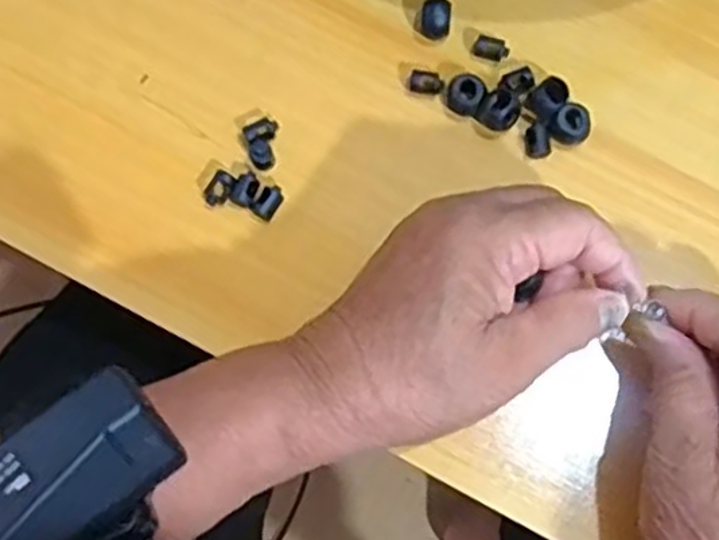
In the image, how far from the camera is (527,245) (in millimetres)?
299

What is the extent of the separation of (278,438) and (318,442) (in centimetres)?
1.4

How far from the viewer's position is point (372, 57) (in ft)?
1.258

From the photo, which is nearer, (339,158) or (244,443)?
(244,443)

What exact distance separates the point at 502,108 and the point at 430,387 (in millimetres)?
136

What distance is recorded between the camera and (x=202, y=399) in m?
0.286

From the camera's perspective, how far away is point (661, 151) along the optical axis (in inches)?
14.56

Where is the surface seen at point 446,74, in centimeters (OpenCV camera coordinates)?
(3.8, -8.5, 37.8)

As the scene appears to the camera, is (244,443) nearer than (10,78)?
Yes

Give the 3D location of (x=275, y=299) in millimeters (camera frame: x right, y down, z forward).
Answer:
(-35, 13, 369)

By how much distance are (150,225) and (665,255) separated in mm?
217

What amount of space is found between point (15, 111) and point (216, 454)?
19.4 centimetres

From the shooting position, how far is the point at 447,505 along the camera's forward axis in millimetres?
805

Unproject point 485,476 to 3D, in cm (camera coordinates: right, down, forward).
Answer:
(5.1, 8.3, 34.8)

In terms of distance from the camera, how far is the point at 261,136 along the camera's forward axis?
37.4 cm

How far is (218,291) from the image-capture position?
1.209ft

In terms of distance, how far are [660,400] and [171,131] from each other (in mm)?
229

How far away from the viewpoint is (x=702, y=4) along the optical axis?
38.4cm

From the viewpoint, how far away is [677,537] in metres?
0.287

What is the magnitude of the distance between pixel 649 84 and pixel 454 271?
0.153 metres
